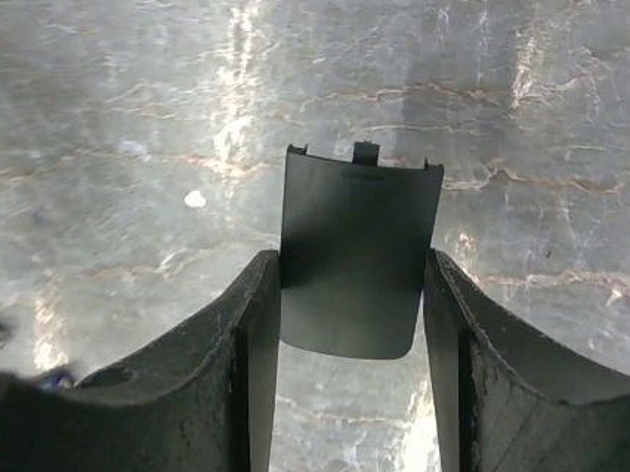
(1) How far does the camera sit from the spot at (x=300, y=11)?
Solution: 184 millimeters
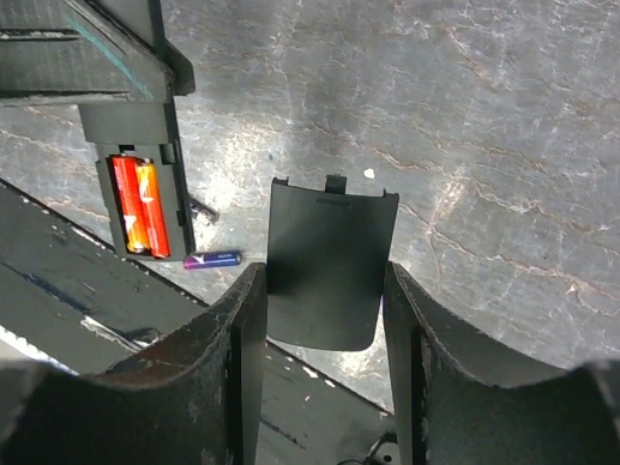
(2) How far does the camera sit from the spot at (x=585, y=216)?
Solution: 296 millimeters
